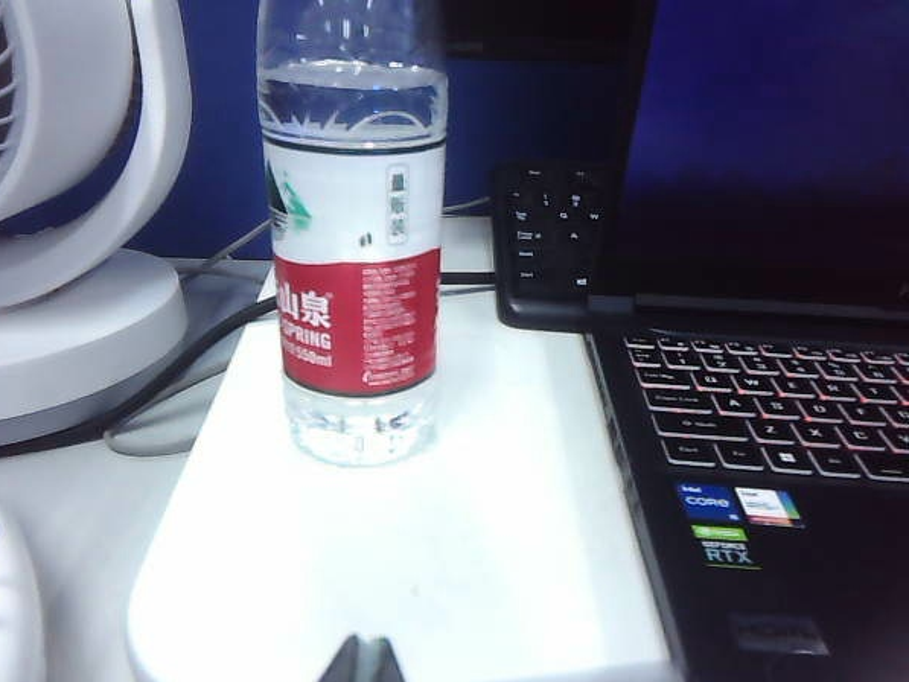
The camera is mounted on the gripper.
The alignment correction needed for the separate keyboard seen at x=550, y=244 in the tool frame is 7.8 cm right and 6.2 cm down.
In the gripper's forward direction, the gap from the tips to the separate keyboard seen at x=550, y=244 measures 34.8 cm.
